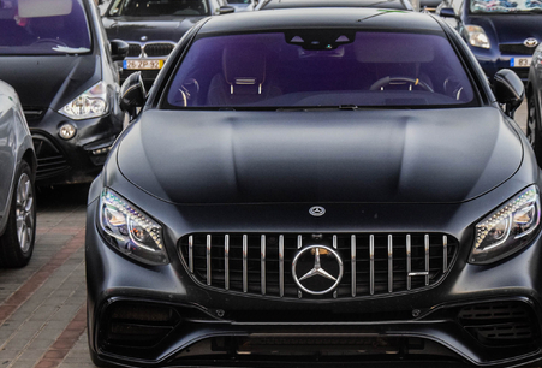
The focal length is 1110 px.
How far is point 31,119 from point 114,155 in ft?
13.0

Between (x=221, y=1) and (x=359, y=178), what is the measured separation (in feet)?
43.6

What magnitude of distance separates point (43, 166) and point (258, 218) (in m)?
4.85

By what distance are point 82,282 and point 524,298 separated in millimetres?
3164

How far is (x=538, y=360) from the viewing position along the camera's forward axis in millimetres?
4365

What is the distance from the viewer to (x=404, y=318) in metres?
4.17

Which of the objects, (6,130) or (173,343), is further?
(6,130)

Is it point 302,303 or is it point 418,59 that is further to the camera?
point 418,59

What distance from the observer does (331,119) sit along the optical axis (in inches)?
206

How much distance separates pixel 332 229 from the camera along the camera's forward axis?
417cm

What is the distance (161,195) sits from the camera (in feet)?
14.5

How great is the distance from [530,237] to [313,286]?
90 centimetres

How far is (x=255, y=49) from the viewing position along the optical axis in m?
5.89

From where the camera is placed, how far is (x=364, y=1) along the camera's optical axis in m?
8.26

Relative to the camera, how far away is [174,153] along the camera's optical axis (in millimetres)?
4816

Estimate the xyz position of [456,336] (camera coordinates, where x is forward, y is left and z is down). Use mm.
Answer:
(4209, -703, 578)

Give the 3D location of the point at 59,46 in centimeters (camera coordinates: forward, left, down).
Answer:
(955, 181, -118)

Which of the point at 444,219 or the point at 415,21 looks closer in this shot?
the point at 444,219

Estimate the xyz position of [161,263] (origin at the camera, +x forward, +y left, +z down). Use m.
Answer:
(4.28, 0.42, 0.31)

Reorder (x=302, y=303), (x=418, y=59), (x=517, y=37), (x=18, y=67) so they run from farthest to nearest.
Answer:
(x=517, y=37), (x=18, y=67), (x=418, y=59), (x=302, y=303)

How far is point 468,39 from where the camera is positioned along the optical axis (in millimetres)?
15130

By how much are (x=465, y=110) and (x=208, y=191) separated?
62.5 inches

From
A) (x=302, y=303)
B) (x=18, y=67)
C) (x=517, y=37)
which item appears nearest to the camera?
(x=302, y=303)
